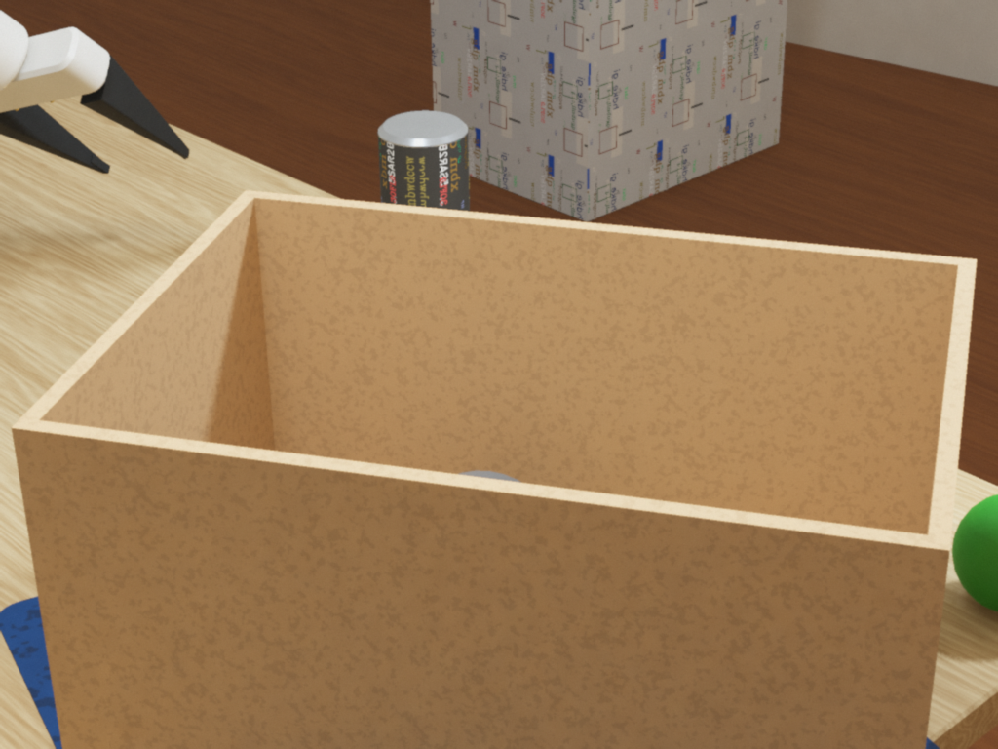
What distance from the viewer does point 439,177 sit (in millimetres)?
1335

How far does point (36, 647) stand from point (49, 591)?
20.9 centimetres

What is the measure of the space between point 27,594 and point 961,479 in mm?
563

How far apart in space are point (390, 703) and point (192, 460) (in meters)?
0.134

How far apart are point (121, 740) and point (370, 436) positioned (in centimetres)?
25.5

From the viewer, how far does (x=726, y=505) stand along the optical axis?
0.989 m

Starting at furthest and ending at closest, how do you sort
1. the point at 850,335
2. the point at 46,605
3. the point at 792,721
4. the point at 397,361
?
the point at 397,361 > the point at 850,335 > the point at 46,605 > the point at 792,721

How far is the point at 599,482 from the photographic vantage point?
1.003 metres

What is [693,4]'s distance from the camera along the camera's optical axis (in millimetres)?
3162

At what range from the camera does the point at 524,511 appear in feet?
2.352

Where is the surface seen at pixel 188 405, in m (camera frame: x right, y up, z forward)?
(-0.155, -0.015, 0.921)

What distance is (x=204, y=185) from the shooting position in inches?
61.78

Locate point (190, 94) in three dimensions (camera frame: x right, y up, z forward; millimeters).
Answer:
(-629, 572, 3765)

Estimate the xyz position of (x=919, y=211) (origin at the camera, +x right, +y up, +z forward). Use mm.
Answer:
(728, 283, 3194)

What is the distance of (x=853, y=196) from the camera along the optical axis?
10.677 ft

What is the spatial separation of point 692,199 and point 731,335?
2339 mm

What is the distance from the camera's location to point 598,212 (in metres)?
3.175

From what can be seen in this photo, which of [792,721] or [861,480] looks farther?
[861,480]

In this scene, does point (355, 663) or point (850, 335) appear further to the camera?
point (850, 335)

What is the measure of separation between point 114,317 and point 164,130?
5.57 inches

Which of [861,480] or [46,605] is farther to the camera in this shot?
[861,480]

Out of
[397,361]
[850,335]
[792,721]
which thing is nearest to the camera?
[792,721]

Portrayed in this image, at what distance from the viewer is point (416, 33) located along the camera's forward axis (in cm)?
409.3
